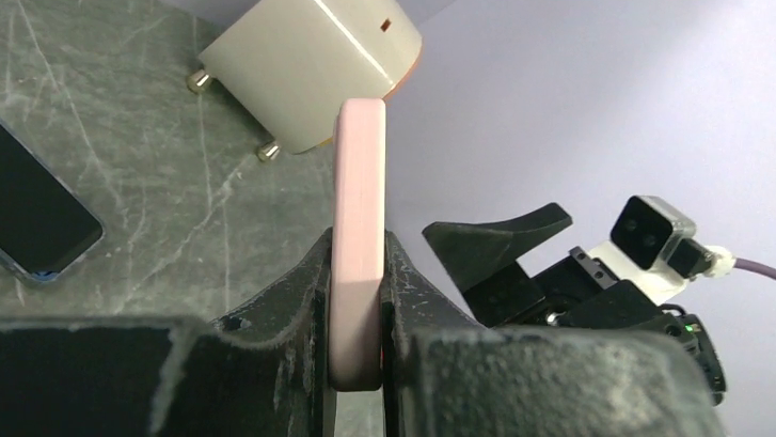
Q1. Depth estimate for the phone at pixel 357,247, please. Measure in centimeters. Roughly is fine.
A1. Roughly 11 cm

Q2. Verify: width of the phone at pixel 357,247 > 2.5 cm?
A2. No

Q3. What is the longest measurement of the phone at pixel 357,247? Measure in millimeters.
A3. Roughly 68 mm

